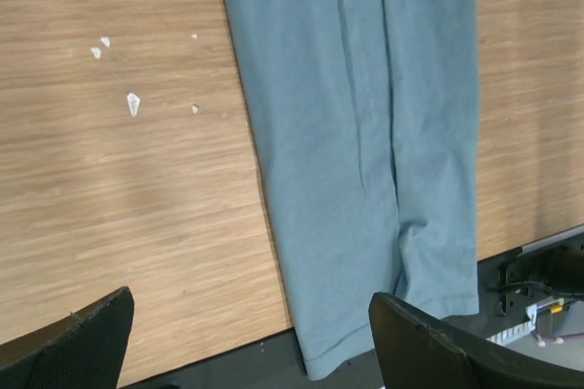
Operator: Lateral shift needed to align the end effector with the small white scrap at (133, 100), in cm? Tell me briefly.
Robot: Close to 9.3 centimeters to the left.
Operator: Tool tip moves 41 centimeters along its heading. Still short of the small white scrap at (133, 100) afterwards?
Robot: no
